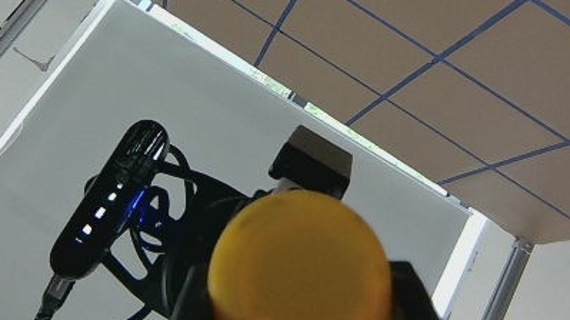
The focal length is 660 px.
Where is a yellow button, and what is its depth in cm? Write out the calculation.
Pixel: (299, 269)
Edges: (209, 291), (390, 291)
Apparent size = 390 - 209 = 181 px
Real size ≈ 3.9 cm
Depth = focal length · real size / apparent size = 660 · 3.9 / 181 = 14.2 cm
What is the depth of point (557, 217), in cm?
128.6
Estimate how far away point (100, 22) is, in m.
2.414
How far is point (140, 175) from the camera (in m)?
0.345
